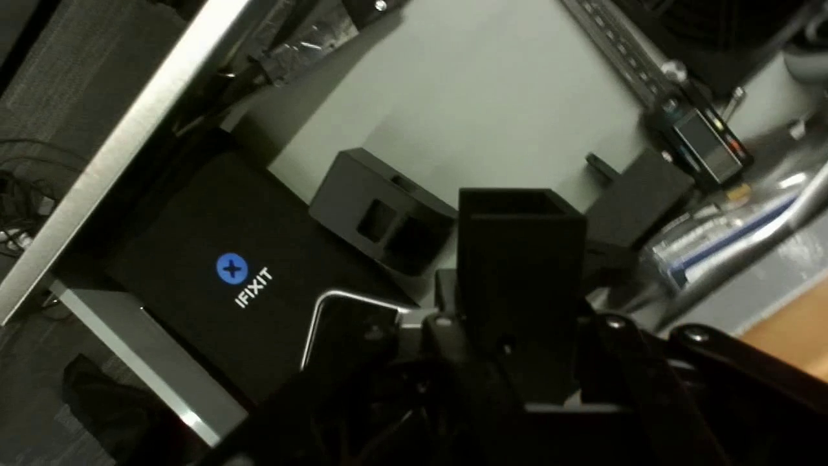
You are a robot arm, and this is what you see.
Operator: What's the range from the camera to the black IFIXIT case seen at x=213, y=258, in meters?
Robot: approx. 0.313 m
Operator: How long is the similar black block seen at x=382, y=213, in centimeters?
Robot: approx. 8.3 cm
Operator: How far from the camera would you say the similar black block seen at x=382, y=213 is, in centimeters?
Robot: approx. 28.3 cm
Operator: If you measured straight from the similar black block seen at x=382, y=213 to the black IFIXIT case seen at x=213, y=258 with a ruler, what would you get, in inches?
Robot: approx. 4.8 in
